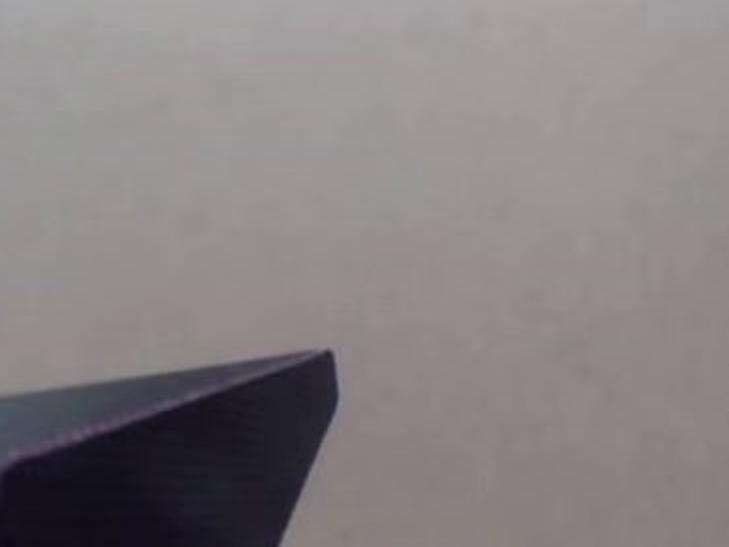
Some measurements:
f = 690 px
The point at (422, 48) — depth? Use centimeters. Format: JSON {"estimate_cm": 27.5}
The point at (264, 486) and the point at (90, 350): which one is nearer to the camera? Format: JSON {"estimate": "point at (264, 486)"}
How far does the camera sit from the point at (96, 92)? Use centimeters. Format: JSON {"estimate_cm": 28.1}
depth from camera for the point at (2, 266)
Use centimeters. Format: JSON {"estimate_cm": 26.5}
